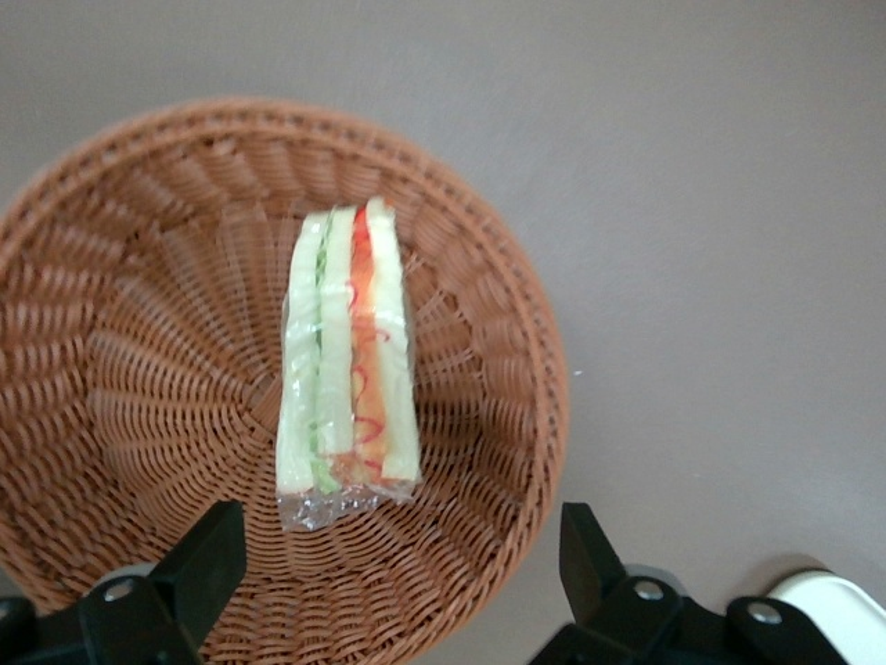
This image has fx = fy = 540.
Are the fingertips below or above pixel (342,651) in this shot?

Above.

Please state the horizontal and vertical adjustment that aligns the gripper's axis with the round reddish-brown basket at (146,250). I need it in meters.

0.144 to the left, 0.079 up

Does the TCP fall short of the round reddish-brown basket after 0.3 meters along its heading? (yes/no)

No.

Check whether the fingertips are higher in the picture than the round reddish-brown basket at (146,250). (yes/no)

No.

